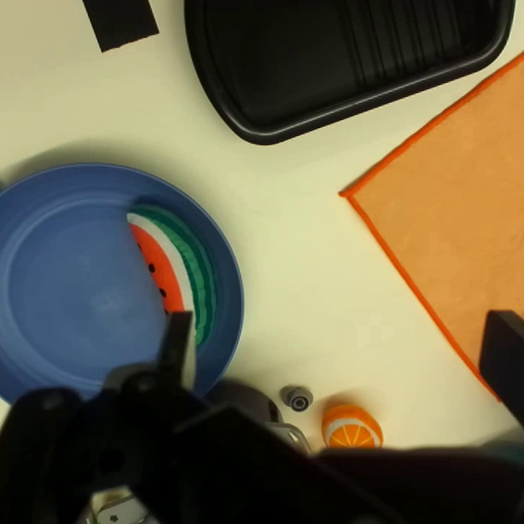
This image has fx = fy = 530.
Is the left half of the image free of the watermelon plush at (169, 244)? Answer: no
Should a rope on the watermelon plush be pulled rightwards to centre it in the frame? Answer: yes
